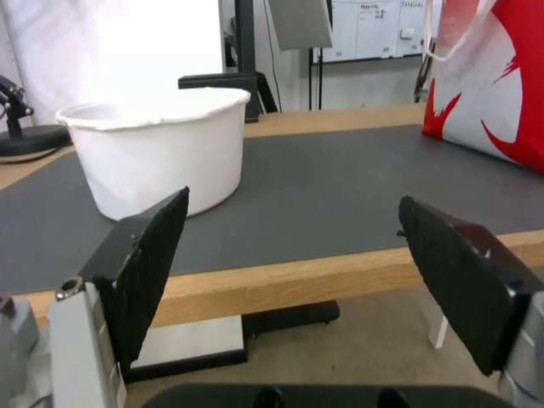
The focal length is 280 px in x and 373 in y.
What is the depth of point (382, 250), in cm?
26.5
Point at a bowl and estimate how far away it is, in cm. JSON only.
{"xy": [158, 147], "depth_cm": 27.4}
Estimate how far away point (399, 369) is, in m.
1.084
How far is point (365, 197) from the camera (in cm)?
35.0
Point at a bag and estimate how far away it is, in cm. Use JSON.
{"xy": [498, 96], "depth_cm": 37.9}
